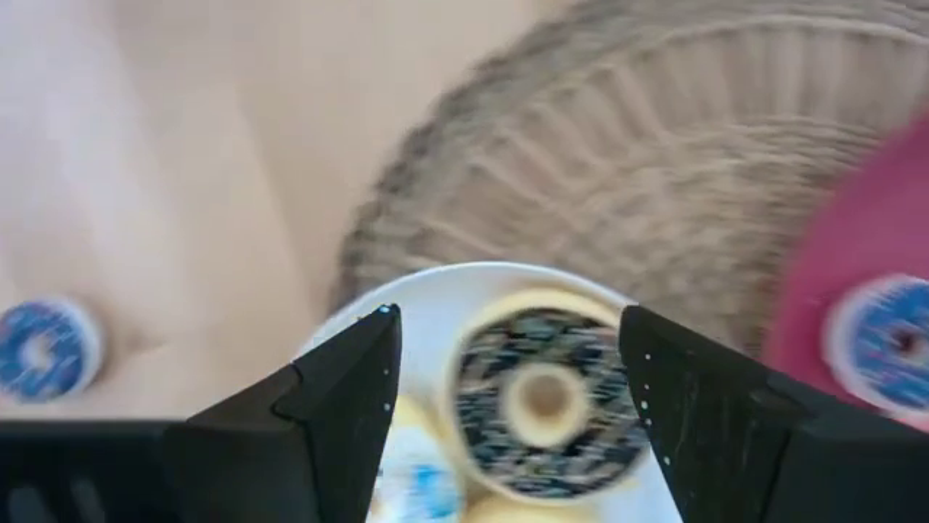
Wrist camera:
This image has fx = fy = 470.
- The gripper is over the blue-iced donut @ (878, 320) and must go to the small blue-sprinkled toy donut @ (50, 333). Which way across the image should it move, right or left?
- Left
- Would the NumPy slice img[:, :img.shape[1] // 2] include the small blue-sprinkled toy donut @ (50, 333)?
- Yes
